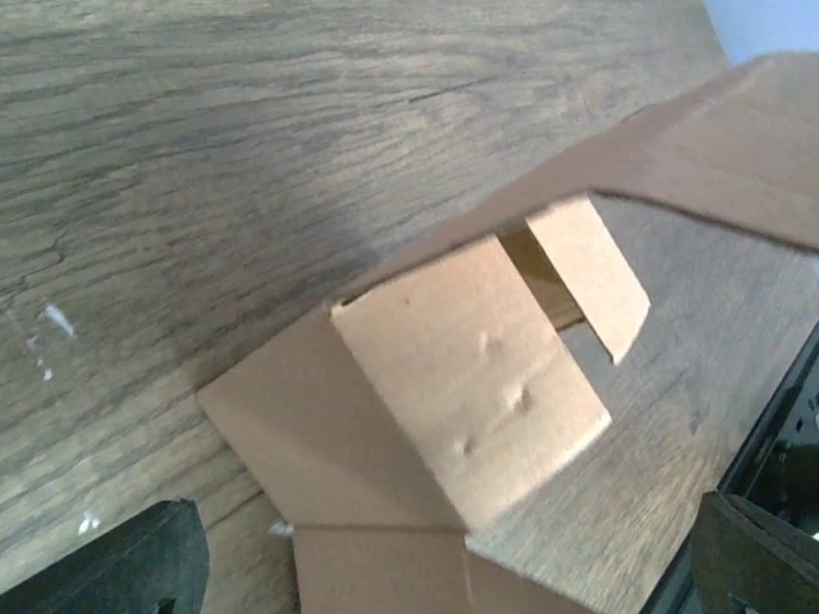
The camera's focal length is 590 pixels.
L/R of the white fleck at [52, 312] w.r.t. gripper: left
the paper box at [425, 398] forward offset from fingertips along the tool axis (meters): 0.035
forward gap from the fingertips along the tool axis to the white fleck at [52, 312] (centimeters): 9.6
